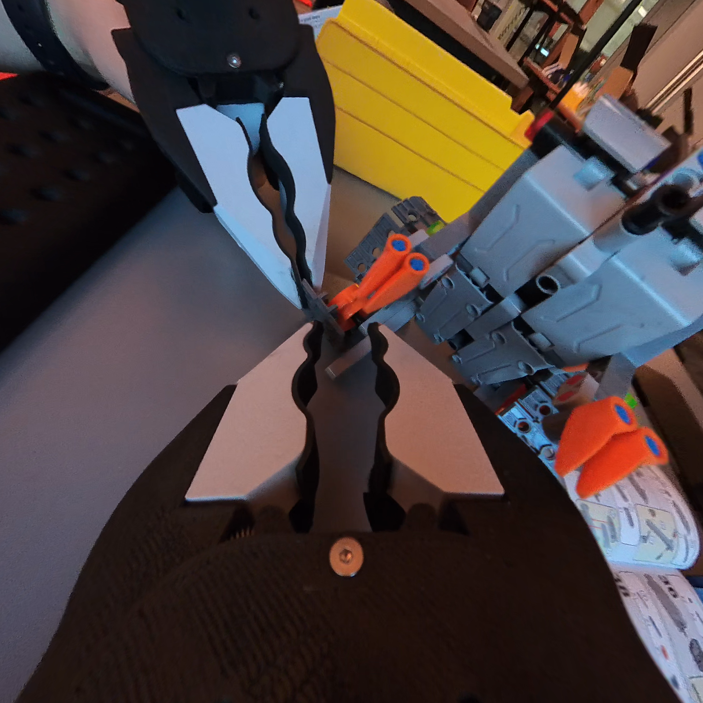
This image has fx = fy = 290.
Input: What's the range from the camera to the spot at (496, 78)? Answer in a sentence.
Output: The range from the camera to the spot at (496, 78) is 123.7 cm.
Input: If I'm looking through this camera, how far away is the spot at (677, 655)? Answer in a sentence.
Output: In camera coordinates, the spot at (677, 655) has a depth of 17.3 cm.
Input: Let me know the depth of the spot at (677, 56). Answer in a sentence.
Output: Measured from the camera, the spot at (677, 56) is 449.3 cm away.
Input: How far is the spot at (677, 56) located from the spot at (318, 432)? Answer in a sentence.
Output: A string stretched from the spot at (677, 56) to the spot at (318, 432) would measure 801.6 cm.
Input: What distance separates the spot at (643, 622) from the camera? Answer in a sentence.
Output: The camera sees the spot at (643, 622) at a depth of 17.5 cm.
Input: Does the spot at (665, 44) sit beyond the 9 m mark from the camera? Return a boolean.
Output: False
